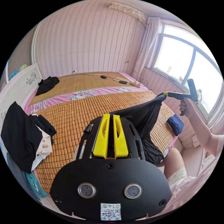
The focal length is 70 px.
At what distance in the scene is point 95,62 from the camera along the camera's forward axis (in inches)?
49.03

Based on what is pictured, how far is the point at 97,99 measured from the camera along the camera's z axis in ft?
2.343

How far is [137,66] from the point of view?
5.200ft

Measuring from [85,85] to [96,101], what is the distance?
0.454m

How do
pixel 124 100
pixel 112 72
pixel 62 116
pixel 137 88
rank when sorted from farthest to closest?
1. pixel 112 72
2. pixel 137 88
3. pixel 124 100
4. pixel 62 116

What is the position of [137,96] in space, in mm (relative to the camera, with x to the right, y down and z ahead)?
(361, -265, 920)

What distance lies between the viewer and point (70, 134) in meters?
0.410

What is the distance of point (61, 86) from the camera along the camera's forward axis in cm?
80.6

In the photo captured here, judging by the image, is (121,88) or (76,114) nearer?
(76,114)

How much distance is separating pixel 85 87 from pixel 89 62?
90.4cm

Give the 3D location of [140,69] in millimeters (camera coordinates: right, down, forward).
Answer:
(814, -1298, 1571)

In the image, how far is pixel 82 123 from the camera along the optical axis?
0.492 m

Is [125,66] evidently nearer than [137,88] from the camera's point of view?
No

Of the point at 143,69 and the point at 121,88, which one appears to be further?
the point at 143,69

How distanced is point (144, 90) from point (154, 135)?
890 mm

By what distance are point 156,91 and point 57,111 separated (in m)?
2.103

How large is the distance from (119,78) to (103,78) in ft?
1.210

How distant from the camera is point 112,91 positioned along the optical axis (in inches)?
34.55

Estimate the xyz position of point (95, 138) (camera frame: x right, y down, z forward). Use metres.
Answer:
(-0.021, 0.030, 0.074)

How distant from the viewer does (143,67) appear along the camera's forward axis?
5.013 ft

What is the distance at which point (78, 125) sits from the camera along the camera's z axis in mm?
474

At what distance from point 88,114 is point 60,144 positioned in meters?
0.345

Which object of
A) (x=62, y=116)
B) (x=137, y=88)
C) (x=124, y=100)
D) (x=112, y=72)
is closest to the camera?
(x=62, y=116)
